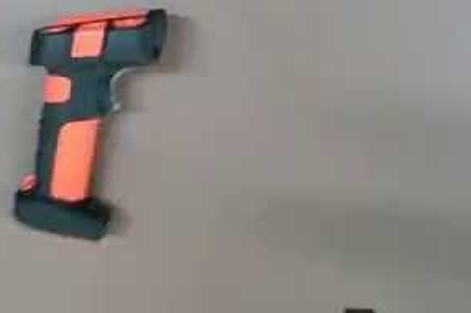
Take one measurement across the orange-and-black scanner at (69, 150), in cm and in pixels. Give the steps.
Actual size ≈ 17.5 cm
Edge pixels: (50, 231), (104, 14)
Size in the image = √((104 − 50)² + (231 − 14)²) = 224 px
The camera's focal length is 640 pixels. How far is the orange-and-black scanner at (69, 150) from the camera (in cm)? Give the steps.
Depth = focal length × actual size / size in the image = 640 × 17.5 / 224 = 50.0 cm
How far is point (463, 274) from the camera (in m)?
0.529
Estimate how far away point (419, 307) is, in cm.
53.5
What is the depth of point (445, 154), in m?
0.520
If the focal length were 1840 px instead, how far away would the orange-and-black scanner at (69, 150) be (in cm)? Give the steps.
Depth = focal length × actual size / size in the image = 1840 × 17.5 / 224 = 143.8 cm
